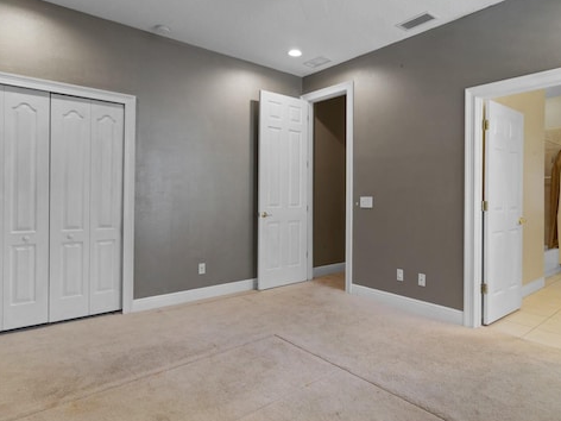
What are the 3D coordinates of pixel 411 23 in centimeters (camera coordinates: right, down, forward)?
(128, -183, 339)

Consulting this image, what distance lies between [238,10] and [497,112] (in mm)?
2645

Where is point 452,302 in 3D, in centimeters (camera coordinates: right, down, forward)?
(168, 89, 344)

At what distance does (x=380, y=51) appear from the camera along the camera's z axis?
13.2 ft

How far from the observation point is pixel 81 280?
3691mm

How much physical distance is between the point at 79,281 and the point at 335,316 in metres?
2.50

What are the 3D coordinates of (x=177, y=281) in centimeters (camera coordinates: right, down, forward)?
(-113, 78, 420)

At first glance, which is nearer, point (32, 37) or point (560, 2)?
point (560, 2)

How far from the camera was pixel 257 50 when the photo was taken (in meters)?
4.24

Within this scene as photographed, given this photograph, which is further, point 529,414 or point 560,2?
point 560,2

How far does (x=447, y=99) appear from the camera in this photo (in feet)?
11.2

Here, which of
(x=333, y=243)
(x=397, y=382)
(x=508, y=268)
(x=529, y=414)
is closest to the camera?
(x=529, y=414)

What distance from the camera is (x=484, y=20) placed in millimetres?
3079

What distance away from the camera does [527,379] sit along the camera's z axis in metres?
2.32

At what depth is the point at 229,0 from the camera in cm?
316

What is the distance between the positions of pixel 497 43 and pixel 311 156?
8.82ft

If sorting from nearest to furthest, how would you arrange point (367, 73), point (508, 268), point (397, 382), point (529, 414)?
1. point (529, 414)
2. point (397, 382)
3. point (508, 268)
4. point (367, 73)

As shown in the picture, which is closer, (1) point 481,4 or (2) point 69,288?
(1) point 481,4

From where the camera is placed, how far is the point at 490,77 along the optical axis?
3076 mm

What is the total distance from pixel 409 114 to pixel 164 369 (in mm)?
3247

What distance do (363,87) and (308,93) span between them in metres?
0.99

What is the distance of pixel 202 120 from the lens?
432 cm

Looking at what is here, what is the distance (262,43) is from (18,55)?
223 centimetres
